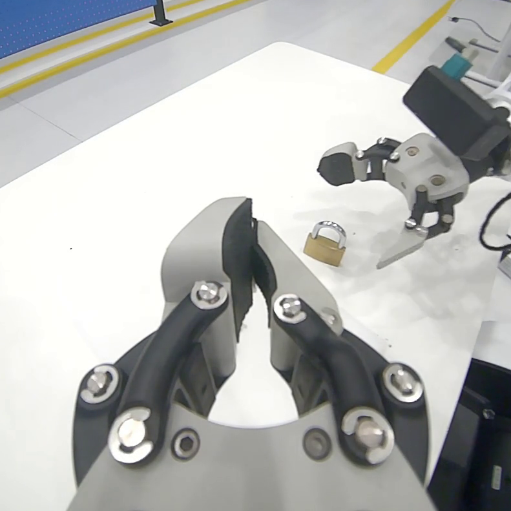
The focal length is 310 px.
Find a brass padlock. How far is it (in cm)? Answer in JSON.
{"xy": [325, 250], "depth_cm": 35.2}
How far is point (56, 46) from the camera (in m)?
1.86
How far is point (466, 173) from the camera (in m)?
0.27
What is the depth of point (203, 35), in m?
2.20
